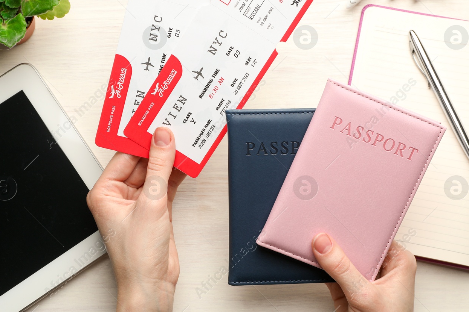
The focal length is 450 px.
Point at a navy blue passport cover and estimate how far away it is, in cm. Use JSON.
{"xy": [260, 193], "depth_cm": 34.9}
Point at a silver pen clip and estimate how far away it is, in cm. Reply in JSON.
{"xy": [417, 56], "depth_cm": 39.3}
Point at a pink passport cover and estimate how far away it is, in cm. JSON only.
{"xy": [352, 179], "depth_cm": 33.9}
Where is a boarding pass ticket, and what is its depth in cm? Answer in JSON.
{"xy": [156, 21], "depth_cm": 35.8}
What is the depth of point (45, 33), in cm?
39.9
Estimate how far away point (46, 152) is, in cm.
38.0
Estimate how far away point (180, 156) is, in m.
0.36
